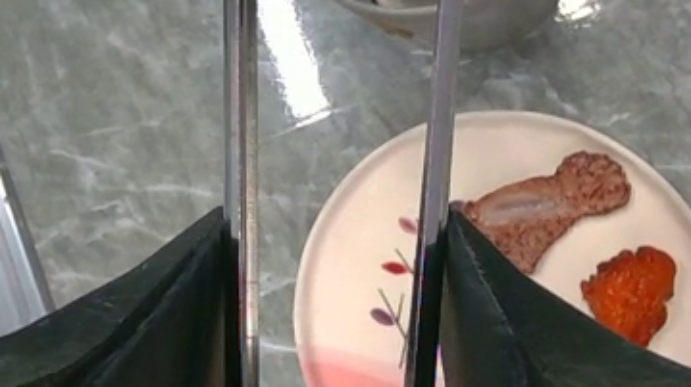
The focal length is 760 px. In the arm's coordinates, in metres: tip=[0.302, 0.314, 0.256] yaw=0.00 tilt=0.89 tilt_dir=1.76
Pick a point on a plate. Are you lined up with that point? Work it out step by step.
Plate: at (355, 278)
Spot straight below the gripper: (462, 164)
Offset right in the picture ~ -0.055 m
Offset up in the picture ~ -0.059 m
Picture right, in the arm's axes = (cos(yaw), sin(yaw)) = (cos(0.00), sin(0.00)) = (1.000, 0.000)
Picture up, in the arm's axes = (-sin(yaw), cos(yaw)) = (0.000, 1.000)
Move = offset right * picture right + offset up * picture up = -0.055 * (1.000, 0.000) + (-0.059) * (0.000, 1.000) = (-0.055, -0.059) m
New position = tip + move = (0.302, 0.314) + (-0.055, -0.059) = (0.247, 0.255) m
Distance to move = sqrt((-0.055)**2 + (-0.059)**2) = 0.081 m
Lined up (within 0.02 m)? 0.081 >= 0.02, so no
